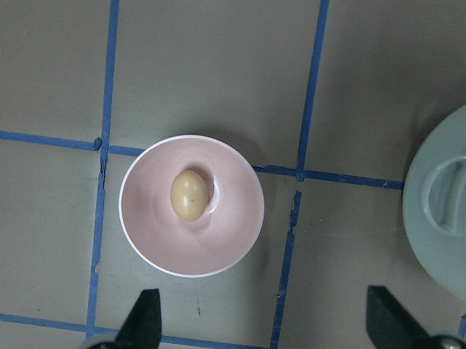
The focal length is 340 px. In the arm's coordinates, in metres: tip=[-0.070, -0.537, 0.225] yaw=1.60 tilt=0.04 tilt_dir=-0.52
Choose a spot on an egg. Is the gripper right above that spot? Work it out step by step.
Egg: at (188, 190)
Where the gripper would land: (250, 204)
Offset right in the image ~ -0.067 m
Offset up in the image ~ 0.014 m
Image right, in the arm's axes = (cos(yaw), sin(yaw)) = (cos(1.60), sin(1.60)) = (-0.029, 1.000)
Image up, in the arm's axes = (-sin(yaw), cos(yaw)) = (-1.000, -0.029)
Move = offset right * image right + offset up * image up = -0.067 * (-0.029, 1.000) + 0.014 * (-1.000, -0.029) = (-0.012, -0.067) m
Target = tip + move = (-0.070, -0.537) + (-0.012, -0.067) = (-0.082, -0.604) m
Length of the move = sqrt((-0.012)**2 + (-0.067)**2) = 0.068 m
Lined up (within 0.02 m)? 0.068 >= 0.02, so no
